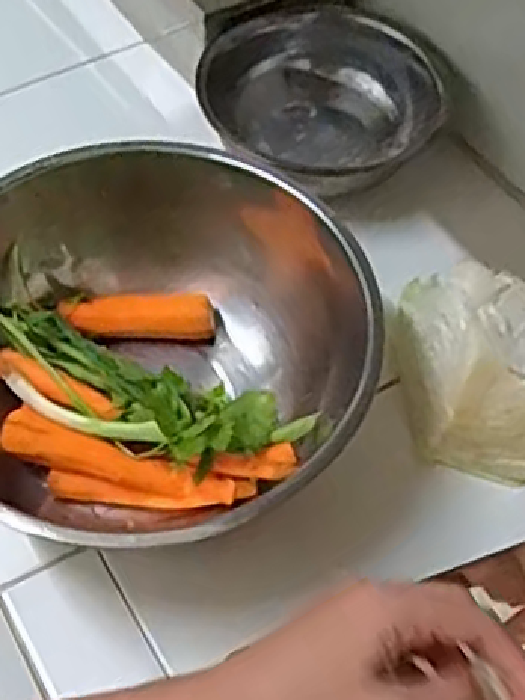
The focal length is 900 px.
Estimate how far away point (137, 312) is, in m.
0.59
